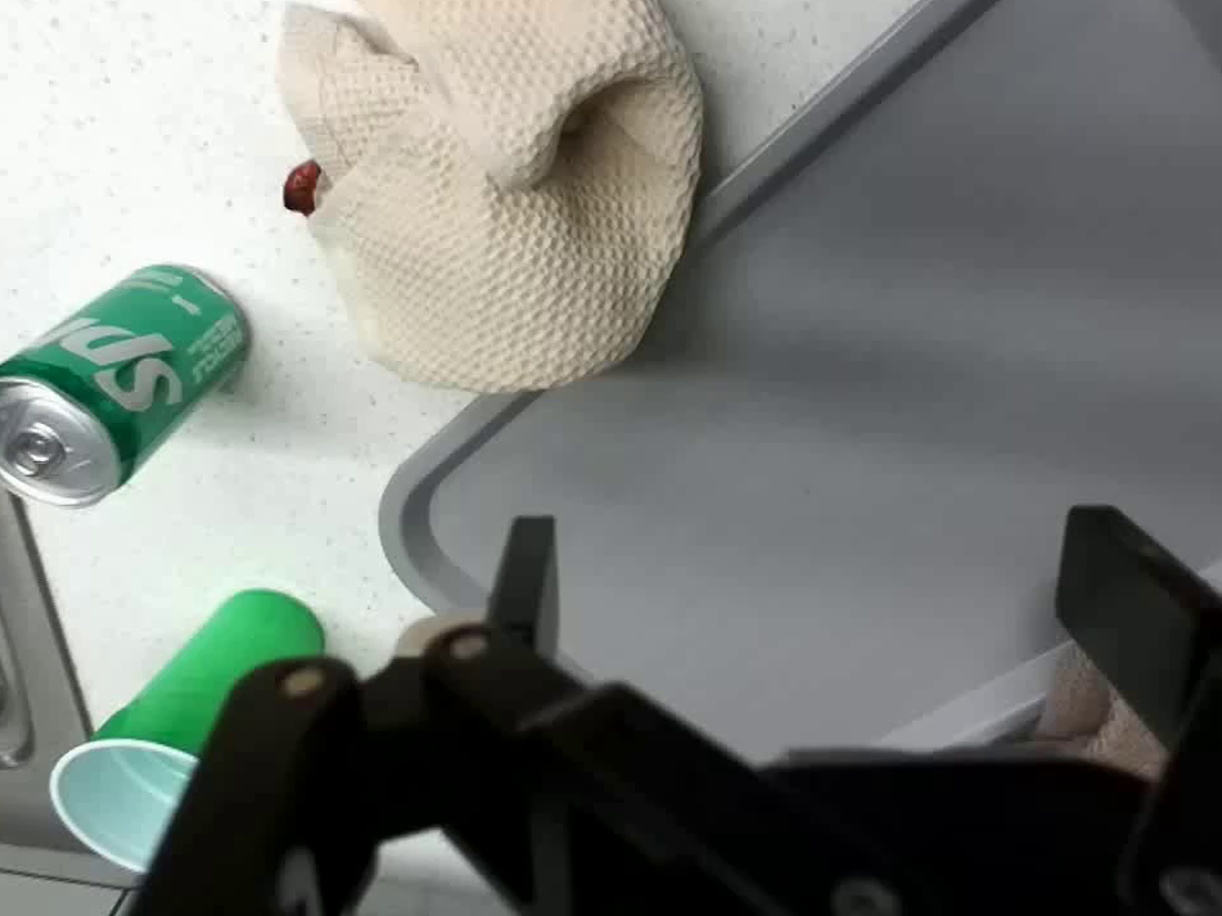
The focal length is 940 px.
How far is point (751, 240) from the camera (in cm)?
36.8
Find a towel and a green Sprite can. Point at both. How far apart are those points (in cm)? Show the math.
Towel: at (496, 108), depth ~ 29.1 cm
Green Sprite can: at (85, 400), depth ~ 31.9 cm
Gap across the image ~ 16.9 cm
Depth gap = 31.9 - 29.1 = 2.8 cm
Straight-line distance = sqrt(gap across the image**2 + depth gap**2) = sqrt(16.9**2 + 2.8**2) = 17.1 cm
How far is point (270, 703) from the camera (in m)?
0.104
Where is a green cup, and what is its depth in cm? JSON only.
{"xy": [118, 779], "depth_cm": 43.4}
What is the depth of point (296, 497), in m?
0.458
